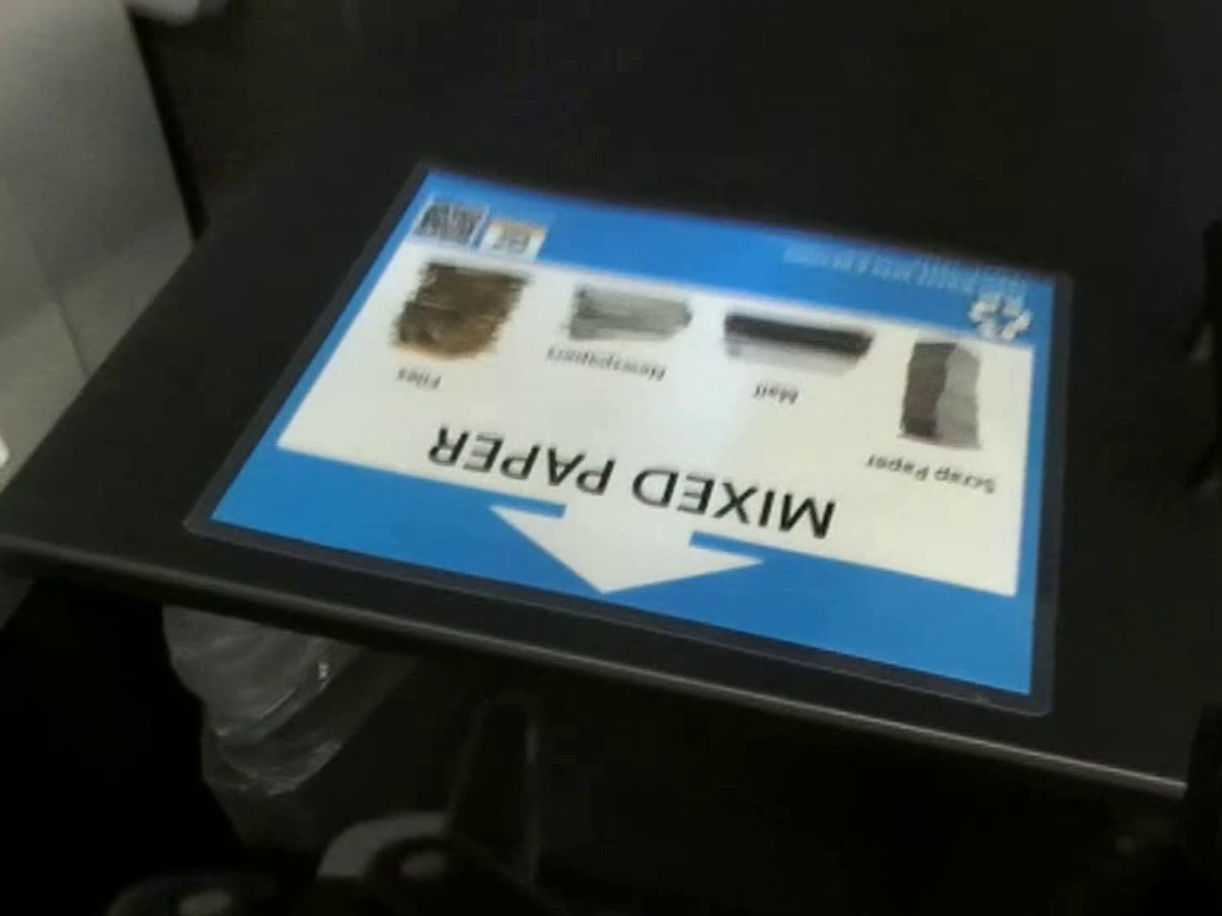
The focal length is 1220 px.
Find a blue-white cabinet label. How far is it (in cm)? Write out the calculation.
Pixel: (672, 441)
Endpoints: (320, 328), (1046, 497)
Apparent span = sqrt((1046 - 320)^2 + (497 - 328)^2) = 745 px
Actual span: about 28.3 cm
Depth = focal length * actual span / apparent span = 1220 * 28.3 / 745 = 46.3 cm
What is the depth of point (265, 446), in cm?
44.2
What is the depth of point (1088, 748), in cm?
37.1
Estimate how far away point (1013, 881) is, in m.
0.452
